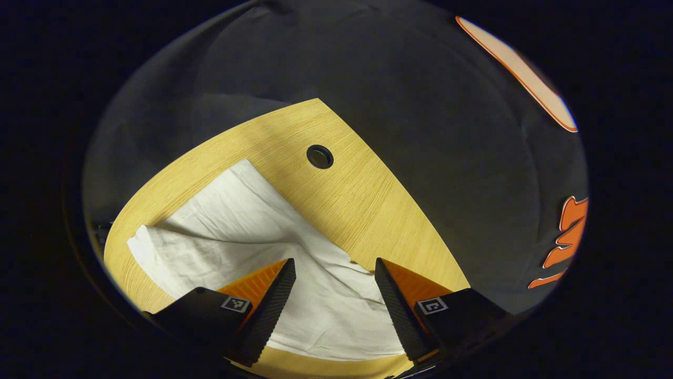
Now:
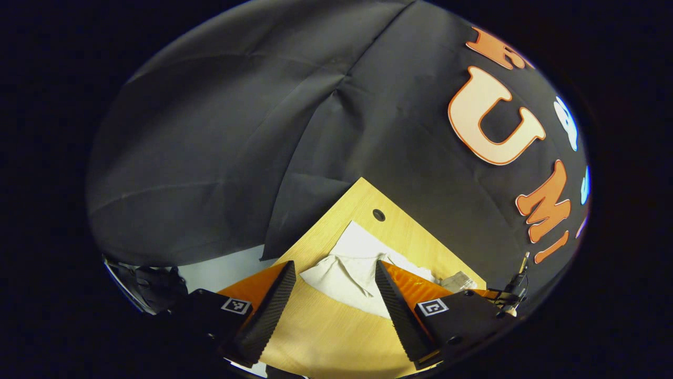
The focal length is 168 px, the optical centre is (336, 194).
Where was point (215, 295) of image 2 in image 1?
on the gripper
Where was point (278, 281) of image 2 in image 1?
on the gripper
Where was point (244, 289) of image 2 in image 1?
on the gripper
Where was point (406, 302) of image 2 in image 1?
on the gripper
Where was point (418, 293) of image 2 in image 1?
on the gripper
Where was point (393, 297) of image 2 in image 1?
on the gripper
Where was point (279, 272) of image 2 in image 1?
on the gripper
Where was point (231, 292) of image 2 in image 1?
on the gripper
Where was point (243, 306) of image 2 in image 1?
on the gripper
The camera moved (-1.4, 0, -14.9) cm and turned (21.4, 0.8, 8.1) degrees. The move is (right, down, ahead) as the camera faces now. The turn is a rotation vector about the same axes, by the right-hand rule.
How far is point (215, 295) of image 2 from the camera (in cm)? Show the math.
Same point in image 1: it moves with the camera, so can't triangulate
Depth by eye ≈ 6.0 cm
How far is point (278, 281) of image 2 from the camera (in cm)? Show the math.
Same point in image 1: it moves with the camera, so can't triangulate
Depth by eye ≈ 10.0 cm
